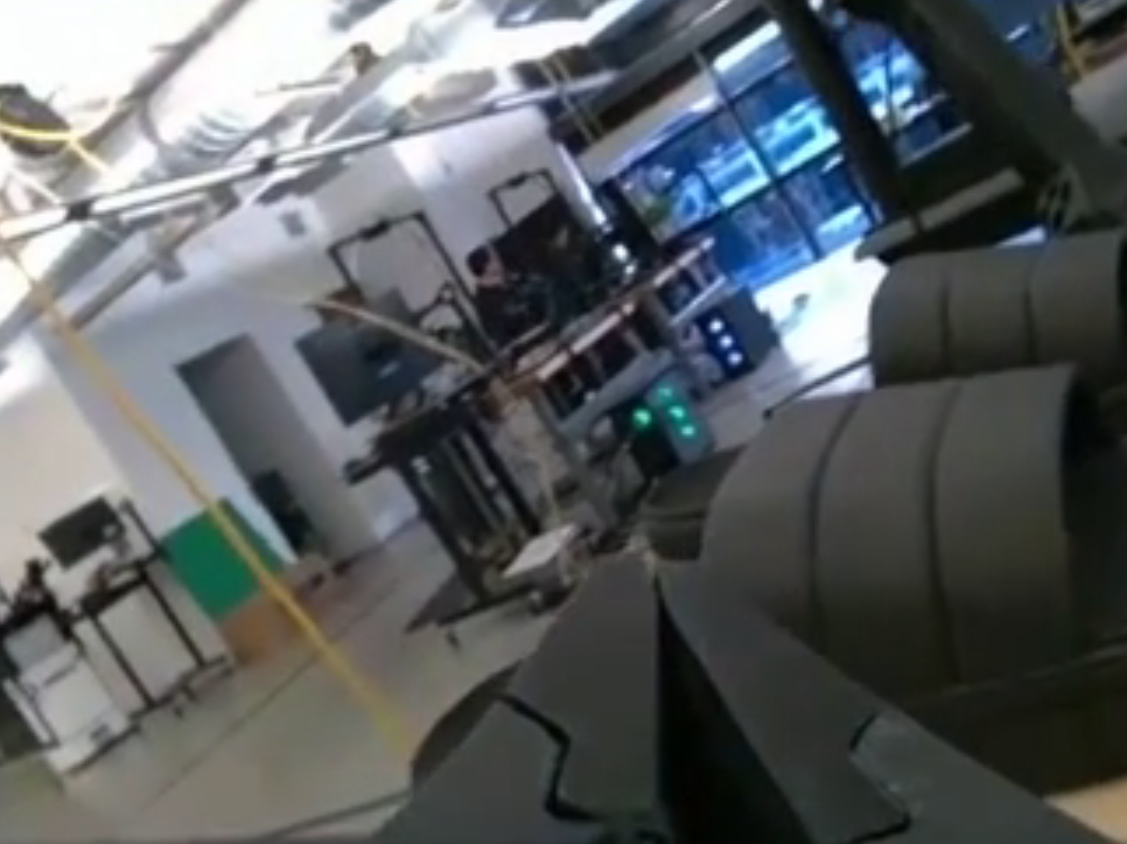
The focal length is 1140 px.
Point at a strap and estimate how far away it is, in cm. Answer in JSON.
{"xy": [978, 313], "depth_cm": 30.8}
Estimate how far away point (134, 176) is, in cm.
463.0
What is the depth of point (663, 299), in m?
4.972
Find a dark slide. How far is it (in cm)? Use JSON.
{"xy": [1086, 586], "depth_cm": 19.6}
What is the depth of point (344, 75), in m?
4.942
